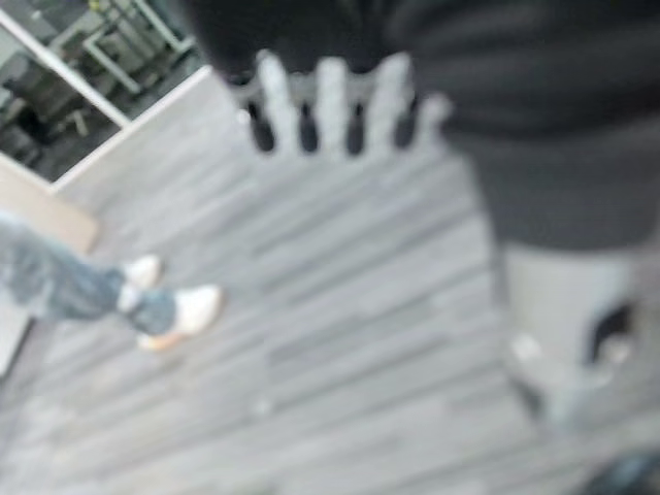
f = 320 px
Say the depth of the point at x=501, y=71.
Approximately 2.5 inches.
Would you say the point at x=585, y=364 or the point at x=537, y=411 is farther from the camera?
The point at x=537, y=411.
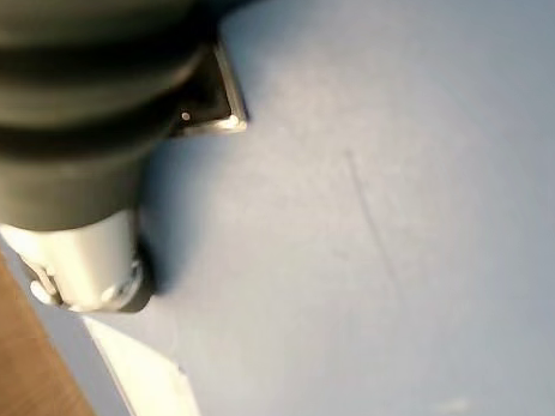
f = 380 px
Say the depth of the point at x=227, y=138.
Approximately 3.4 inches.
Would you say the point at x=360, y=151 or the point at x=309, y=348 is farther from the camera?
The point at x=309, y=348.
